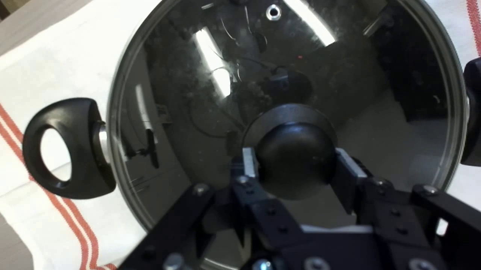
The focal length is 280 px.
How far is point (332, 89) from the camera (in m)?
0.20
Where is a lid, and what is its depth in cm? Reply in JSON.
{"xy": [357, 94], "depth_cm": 19.6}
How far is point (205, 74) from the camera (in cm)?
19.2
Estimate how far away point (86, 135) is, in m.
0.21
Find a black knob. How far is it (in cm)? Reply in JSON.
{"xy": [297, 144], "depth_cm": 15.2}
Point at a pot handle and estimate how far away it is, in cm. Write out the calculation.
Pixel: (79, 180)
Endpoints: (56, 102), (75, 199)
Apparent size = √((75 - 56)² + (199 - 102)²) = 99 px
Real size ≈ 7.6 cm
Distance = focal length · real size / apparent size = 280 · 7.6 / 99 = 21.5 cm
